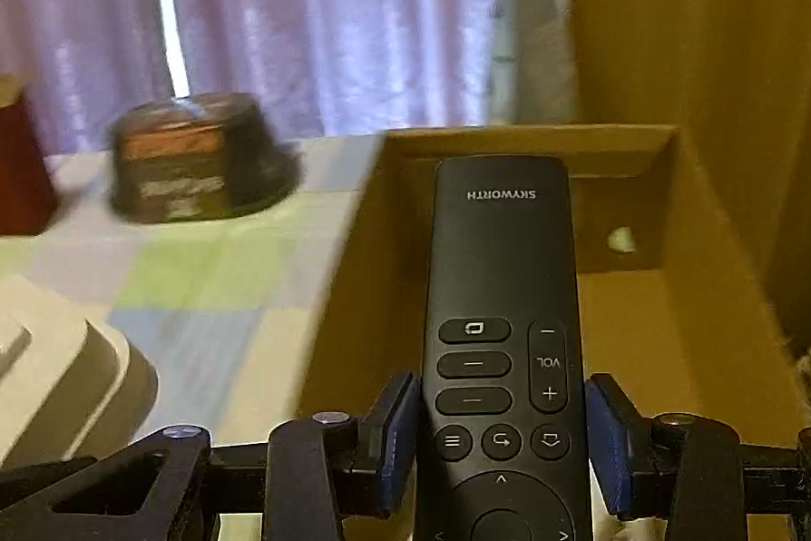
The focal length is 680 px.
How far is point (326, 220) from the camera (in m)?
0.60
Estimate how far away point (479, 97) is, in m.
1.58
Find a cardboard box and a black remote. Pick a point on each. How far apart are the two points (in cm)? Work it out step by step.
Cardboard box: pixel (679, 321), depth ≈ 47.5 cm
Black remote: pixel (503, 497), depth ≈ 12.6 cm
Gap in the image plane ≈ 12.7 cm
Depth gap = 47.5 − 12.6 = 34.9 cm
Total distance = √(gap in the image plane² + depth gap²) = √(12.7² + 34.9²) = 37.1 cm
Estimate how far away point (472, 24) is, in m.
1.49
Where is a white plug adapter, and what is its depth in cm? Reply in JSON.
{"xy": [34, 383], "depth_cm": 13.0}
